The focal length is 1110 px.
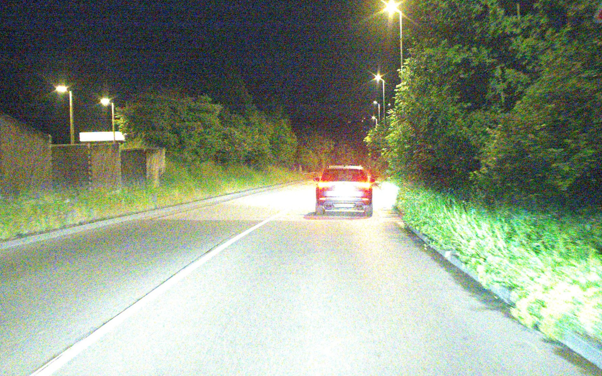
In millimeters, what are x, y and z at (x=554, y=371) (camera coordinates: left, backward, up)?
(-1922, -8391, -1380)

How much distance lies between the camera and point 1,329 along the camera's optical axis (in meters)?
10.4

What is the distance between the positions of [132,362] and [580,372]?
3.42 metres

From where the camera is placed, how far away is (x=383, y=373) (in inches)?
322

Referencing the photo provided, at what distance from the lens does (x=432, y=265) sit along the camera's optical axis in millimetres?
17418

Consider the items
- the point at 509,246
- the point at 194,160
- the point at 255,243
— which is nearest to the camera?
the point at 509,246

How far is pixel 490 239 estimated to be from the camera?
14087 mm

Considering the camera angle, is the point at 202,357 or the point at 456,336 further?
the point at 456,336

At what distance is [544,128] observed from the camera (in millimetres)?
11906

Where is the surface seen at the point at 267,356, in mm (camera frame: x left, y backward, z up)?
(267, -8874, -1346)

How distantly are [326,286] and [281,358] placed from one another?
536cm

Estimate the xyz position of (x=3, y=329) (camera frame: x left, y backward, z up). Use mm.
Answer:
(2774, -10316, -1308)

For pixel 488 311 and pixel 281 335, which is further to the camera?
pixel 488 311

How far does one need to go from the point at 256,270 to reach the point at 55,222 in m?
8.55

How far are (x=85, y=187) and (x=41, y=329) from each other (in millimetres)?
20124

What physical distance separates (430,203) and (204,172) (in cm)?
2725

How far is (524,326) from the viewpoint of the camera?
10.6m

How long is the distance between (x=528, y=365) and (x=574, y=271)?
65.9 inches

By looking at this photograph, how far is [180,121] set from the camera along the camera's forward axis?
50.9 meters

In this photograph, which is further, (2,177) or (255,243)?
(2,177)

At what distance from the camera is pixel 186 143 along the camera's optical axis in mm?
51257

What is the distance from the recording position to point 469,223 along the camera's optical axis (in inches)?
617

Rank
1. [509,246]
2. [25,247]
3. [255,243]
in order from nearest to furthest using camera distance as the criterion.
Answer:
[509,246] < [25,247] < [255,243]
